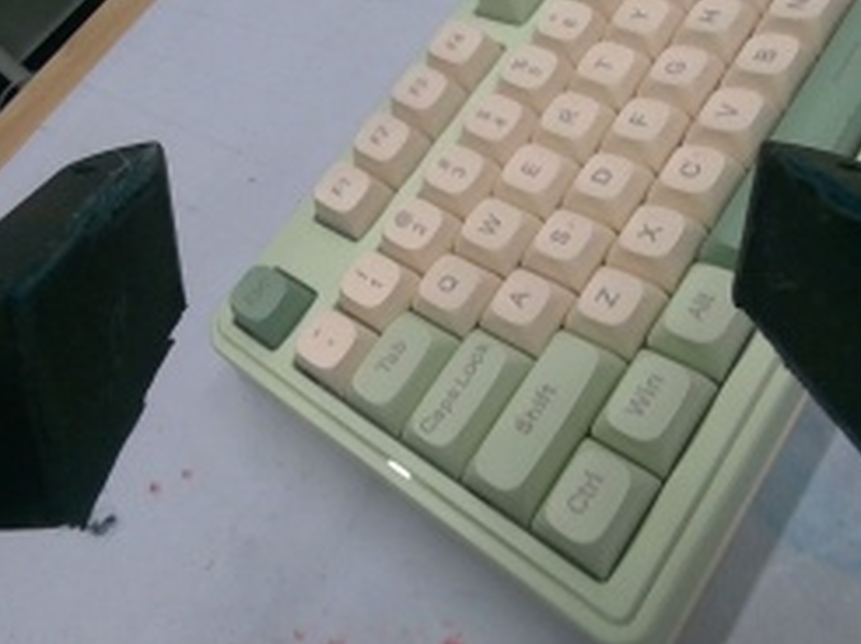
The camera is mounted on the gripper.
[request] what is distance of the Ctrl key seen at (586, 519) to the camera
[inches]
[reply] ~5.8in
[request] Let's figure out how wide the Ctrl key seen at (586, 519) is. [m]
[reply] ~0.016m
